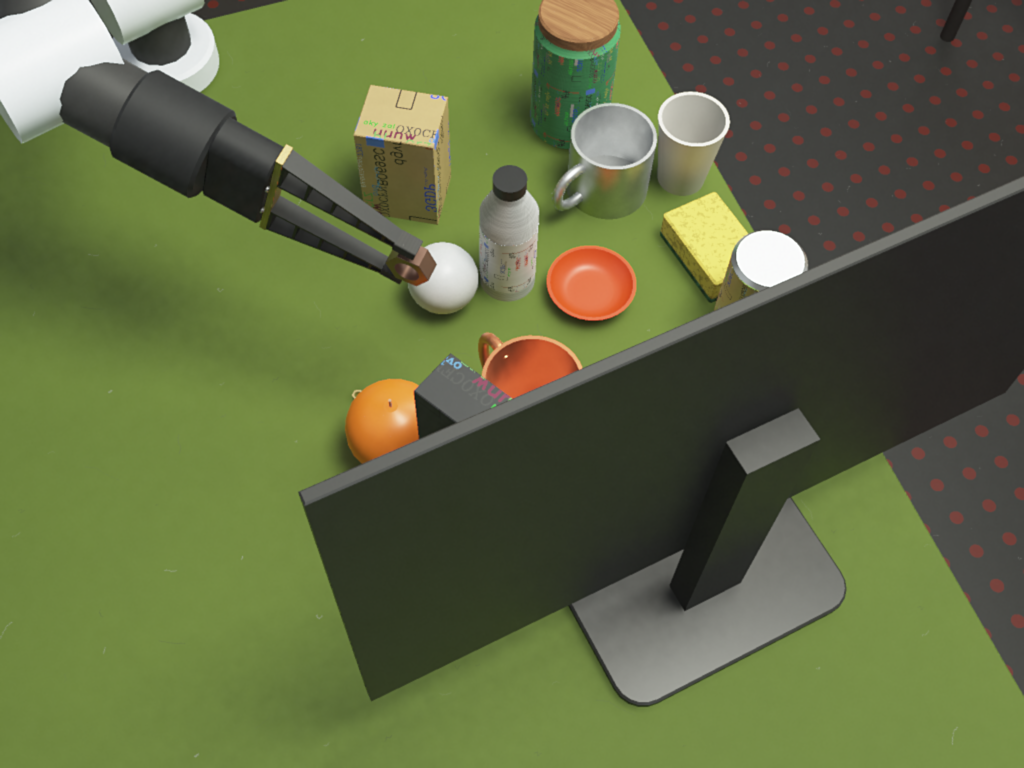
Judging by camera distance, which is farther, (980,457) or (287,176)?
(980,457)

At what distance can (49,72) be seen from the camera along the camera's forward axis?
33.22 inches

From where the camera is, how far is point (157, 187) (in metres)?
1.191

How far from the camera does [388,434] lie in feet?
3.215

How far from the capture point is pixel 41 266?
1.142m

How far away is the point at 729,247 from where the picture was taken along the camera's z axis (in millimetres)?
1126

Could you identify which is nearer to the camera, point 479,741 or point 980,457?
point 479,741

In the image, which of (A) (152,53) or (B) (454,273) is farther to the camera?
(A) (152,53)

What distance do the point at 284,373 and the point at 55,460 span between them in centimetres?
21.4

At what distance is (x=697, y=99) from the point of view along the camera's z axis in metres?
1.152

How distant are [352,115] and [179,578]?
1.725 ft

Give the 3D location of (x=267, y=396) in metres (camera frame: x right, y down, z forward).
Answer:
(-0.224, 0.011, 1.077)

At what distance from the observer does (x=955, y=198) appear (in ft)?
6.839

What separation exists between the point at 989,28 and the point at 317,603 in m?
1.917

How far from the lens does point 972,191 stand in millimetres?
2093

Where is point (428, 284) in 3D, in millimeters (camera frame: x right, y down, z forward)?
(-76, -91, 1073)

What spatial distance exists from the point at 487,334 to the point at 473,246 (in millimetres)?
184

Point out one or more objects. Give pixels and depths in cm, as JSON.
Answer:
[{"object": "sponge", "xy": [703, 240], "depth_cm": 112.9}, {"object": "nut", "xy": [412, 268], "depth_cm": 92.8}]
